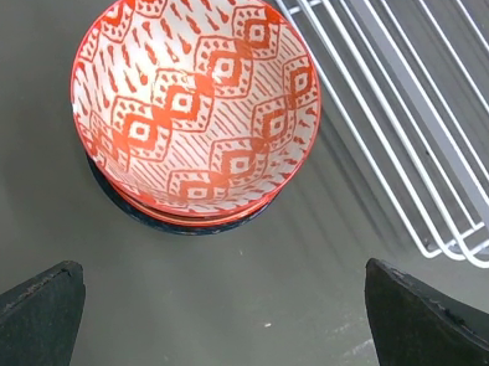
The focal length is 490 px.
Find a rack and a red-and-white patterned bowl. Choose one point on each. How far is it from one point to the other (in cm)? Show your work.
Rack: pixel (464, 73), depth ≈ 37.3 cm
Red-and-white patterned bowl: pixel (196, 86), depth ≈ 27.2 cm
Offset across the image ≈ 20.7 cm
Depth offset = 37.3 - 27.2 = 10.1 cm
Straight-line distance = √(offset across the image² + depth offset²) = √(20.7² + 10.1²) = 23.0 cm
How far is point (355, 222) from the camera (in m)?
0.335
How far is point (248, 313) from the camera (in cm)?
31.1
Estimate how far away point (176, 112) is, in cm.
27.0
